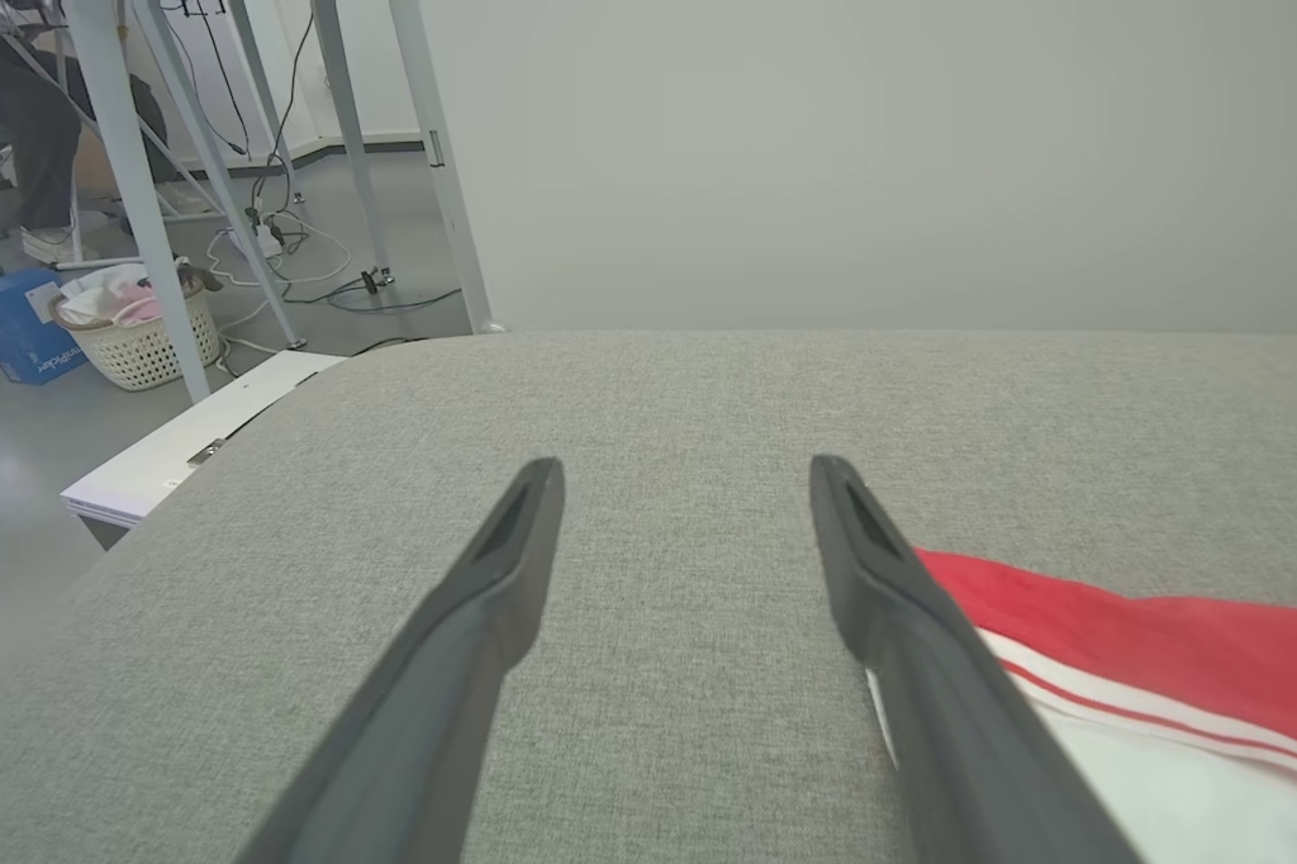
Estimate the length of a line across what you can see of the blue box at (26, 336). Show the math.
Actual span: about 22.3 cm
Opposite edges: (2, 276), (45, 382)
Span in the image = sqrt((45 - 2)^2 + (382 - 276)^2) = 114 px
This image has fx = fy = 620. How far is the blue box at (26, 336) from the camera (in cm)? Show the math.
Depth = focal length * actual span / span in the image = 620 * 22.3 / 114 = 121.3 cm
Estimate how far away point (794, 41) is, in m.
0.517
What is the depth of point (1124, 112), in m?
0.504
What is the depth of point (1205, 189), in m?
0.527
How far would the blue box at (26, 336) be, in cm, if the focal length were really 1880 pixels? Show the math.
Depth = focal length * actual span / span in the image = 1880 * 22.3 / 114 = 367.8 cm
